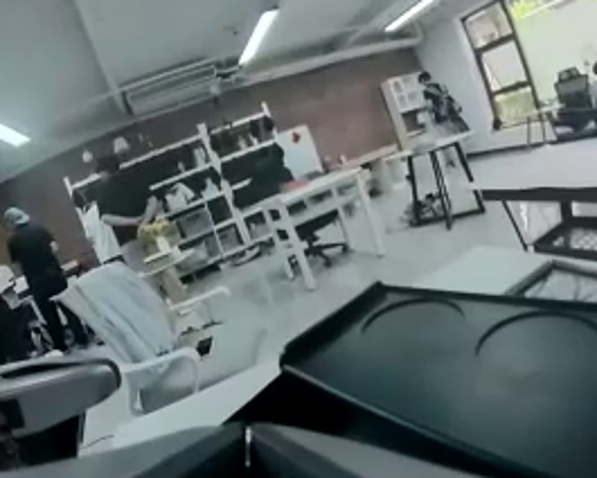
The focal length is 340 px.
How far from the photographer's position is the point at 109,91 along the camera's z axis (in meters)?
3.887

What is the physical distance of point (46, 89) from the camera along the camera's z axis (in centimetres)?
306.0

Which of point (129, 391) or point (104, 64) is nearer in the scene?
point (129, 391)

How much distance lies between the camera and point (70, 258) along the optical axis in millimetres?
4224

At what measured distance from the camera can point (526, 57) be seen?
4.505 meters

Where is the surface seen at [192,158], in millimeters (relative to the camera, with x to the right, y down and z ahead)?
(-1478, -1148, 4586)

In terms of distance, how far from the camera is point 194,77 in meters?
4.398

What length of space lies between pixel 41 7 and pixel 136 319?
2.618 m

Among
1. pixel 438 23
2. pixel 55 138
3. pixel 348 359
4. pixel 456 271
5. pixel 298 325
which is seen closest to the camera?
pixel 348 359

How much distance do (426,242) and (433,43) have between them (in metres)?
4.276

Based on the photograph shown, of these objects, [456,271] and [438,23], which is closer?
[456,271]

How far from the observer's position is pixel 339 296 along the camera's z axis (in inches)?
97.37

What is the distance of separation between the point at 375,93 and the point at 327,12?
4.874 feet

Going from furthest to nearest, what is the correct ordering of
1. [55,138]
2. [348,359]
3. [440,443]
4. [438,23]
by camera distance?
[438,23] > [55,138] > [348,359] > [440,443]

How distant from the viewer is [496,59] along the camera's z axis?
4.888 metres

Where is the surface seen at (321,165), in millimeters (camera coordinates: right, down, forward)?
(345, -1093, 5041)

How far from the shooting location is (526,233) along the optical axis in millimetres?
2328

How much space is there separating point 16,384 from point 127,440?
0.722ft

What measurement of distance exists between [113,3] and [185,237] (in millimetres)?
3069

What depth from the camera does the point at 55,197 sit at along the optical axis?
415.4cm

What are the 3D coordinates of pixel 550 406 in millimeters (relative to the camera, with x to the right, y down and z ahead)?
(133, 84, 146)

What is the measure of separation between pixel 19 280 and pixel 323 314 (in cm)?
426.9

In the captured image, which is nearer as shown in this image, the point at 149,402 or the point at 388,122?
the point at 149,402
